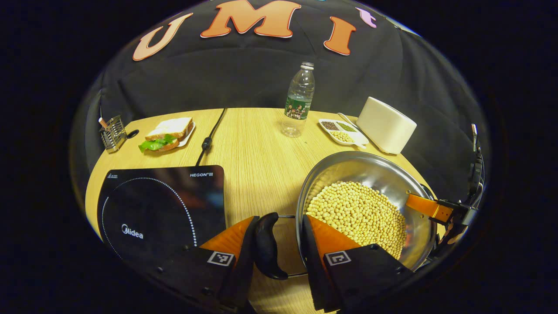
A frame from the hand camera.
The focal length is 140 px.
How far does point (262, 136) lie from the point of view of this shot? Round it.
I'd estimate 14 inches.
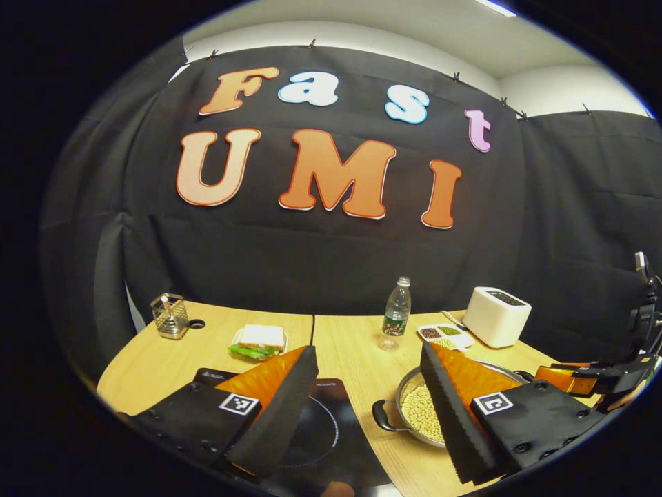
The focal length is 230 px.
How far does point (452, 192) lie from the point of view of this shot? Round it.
I'd estimate 30 inches.
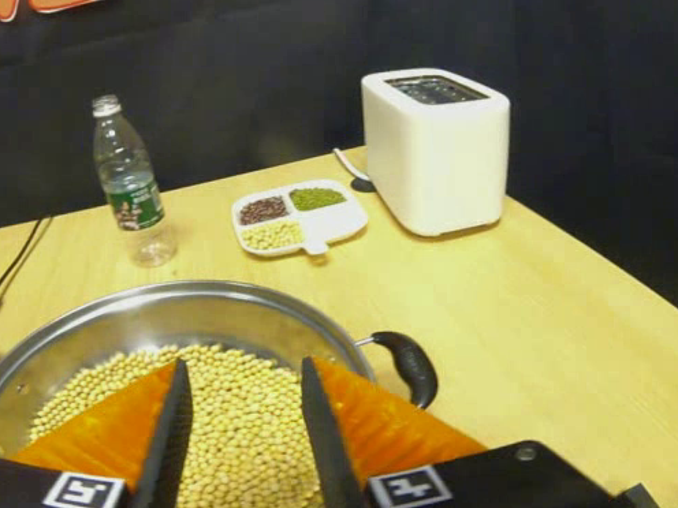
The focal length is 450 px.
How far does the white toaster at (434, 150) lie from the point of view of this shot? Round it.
I'd estimate 16 inches.
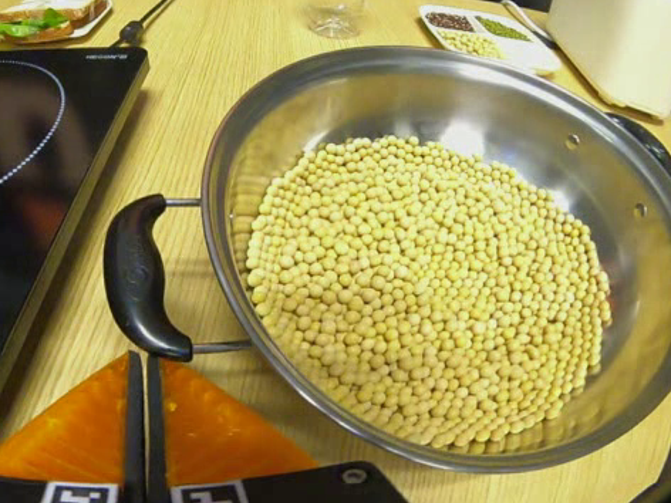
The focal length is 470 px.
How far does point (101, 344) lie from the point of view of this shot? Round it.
I'd estimate 8 inches.
